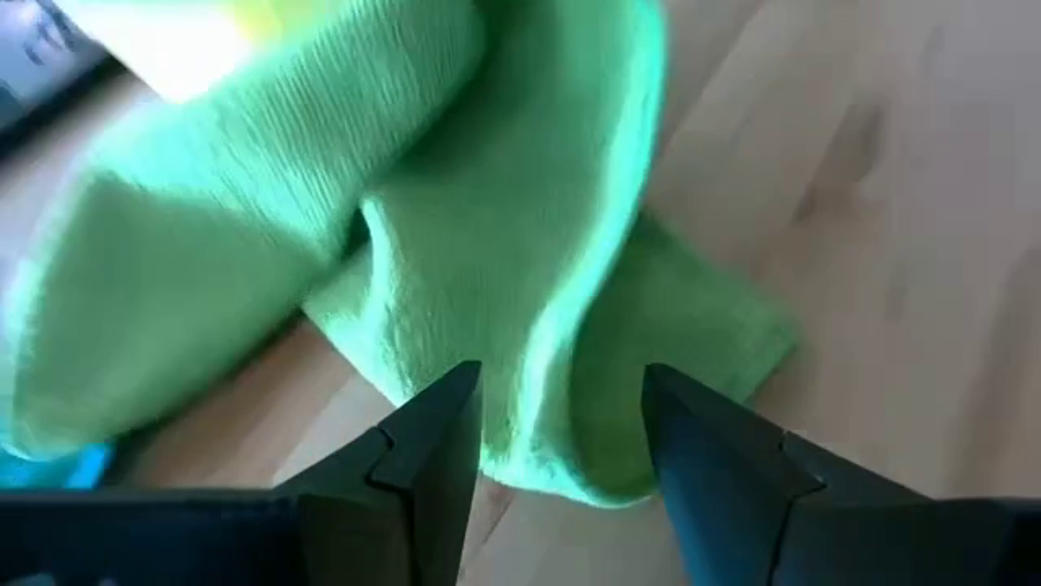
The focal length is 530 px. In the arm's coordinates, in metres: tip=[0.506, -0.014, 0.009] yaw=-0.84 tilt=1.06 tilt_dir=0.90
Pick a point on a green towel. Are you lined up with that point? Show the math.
Green towel: pixel (425, 153)
Going straight down, the gripper lands at: (589, 422)
Gap right in the image: about -0.043 m
Gap up in the image: about 0.092 m
Image right, in the arm's axes = (cos(yaw), sin(yaw)) = (cos(-0.84), sin(-0.84)) = (0.667, -0.745)
Image up, in the arm's axes = (-sin(yaw), cos(yaw)) = (0.745, 0.667)
Move = gap right * image right + gap up * image up = -0.043 * (0.667, -0.745) + 0.092 * (0.745, 0.667) = (0.040, 0.093) m
Target = tip + move = (0.506, -0.014) + (0.040, 0.093) = (0.546, 0.079) m
Distance to move = sqrt(0.040^2 + 0.093^2) = 0.101 m
Lined up (within 0.02 m)? 0.101 >= 0.02, so no
